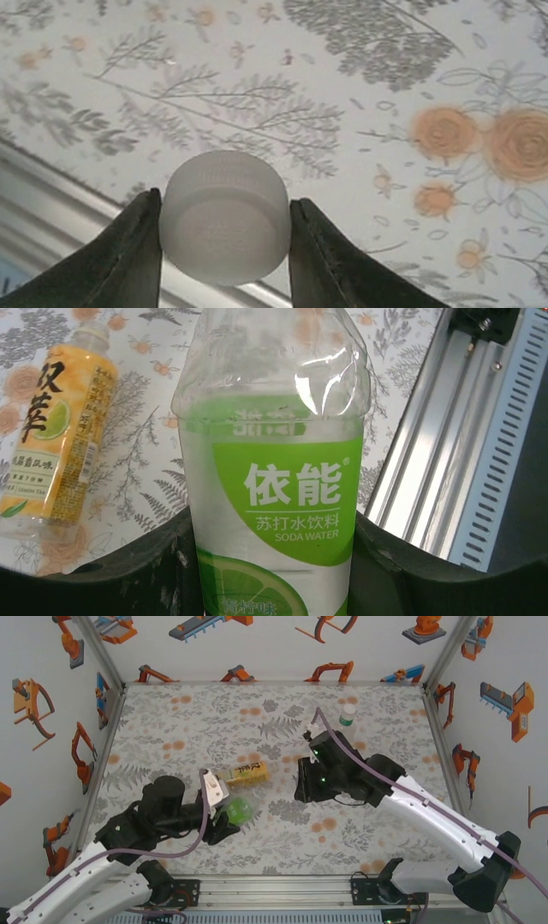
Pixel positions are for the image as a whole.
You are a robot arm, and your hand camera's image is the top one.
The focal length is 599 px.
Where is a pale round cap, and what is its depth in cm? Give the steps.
Pixel: (225, 208)
Opposite edges: (225, 152), (225, 286)
Span in the image = 286 − 152 = 134 px
Physical span ≈ 3.2 cm
Distance = focal length × physical span / span in the image = 599 × 3.2 / 134 = 14.3 cm
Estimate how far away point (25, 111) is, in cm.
40.7
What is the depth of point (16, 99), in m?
0.407
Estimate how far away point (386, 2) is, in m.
0.309
